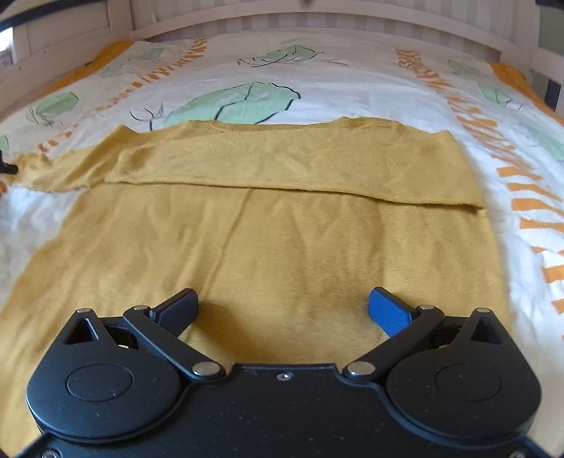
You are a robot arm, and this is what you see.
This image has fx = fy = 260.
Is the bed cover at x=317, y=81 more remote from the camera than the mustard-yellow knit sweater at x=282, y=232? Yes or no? yes
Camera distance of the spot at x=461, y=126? Roughly 31.4 cm.
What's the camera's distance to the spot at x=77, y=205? It's about 22.9 cm away.
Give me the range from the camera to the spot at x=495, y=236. 16.4 cm.
